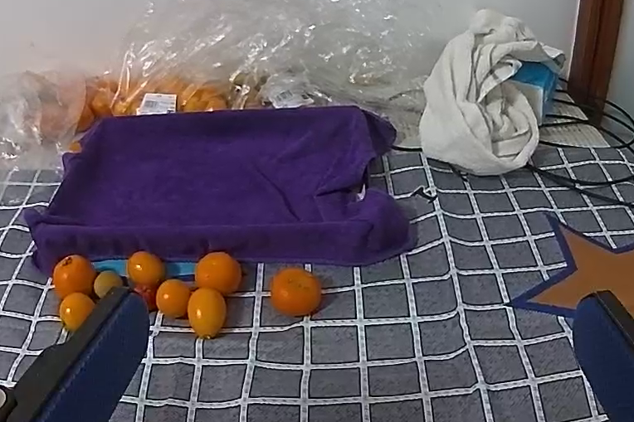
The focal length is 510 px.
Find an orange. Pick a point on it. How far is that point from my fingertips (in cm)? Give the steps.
Where the fingertips would meet: pixel (364, 288), depth ≈ 12.9 cm
Orange: pixel (293, 288), depth ≈ 39.3 cm
Forward = object depth − fingertip depth = 39.3 − 12.9 = 26.4 cm
Right of the fingertips ≈ -5.4 cm
Down from the fingertips ≈ 7.5 cm
Distance = √(forward² + right² + down²) = √(26.4² + (-5.4)² + 7.5²) = 28.0 cm
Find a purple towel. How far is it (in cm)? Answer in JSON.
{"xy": [242, 183], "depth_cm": 53.8}
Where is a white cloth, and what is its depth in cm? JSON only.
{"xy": [482, 119], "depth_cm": 52.2}
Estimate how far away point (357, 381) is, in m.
0.344
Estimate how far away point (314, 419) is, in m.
0.316
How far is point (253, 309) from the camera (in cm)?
40.5
